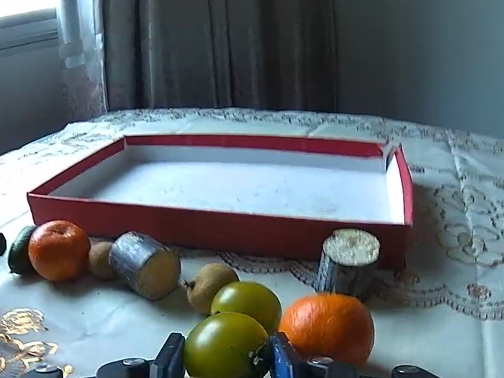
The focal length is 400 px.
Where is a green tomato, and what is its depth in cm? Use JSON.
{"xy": [225, 353], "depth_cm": 11.7}
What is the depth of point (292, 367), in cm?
9.7
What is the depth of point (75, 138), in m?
0.645
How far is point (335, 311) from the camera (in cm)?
16.6
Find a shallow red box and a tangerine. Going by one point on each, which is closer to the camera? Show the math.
Shallow red box: at (225, 192), depth: about 37.5 cm
Tangerine: at (326, 324), depth: about 16.4 cm
Compare the depths: 16.4 < 37.5
Closer to the camera: tangerine
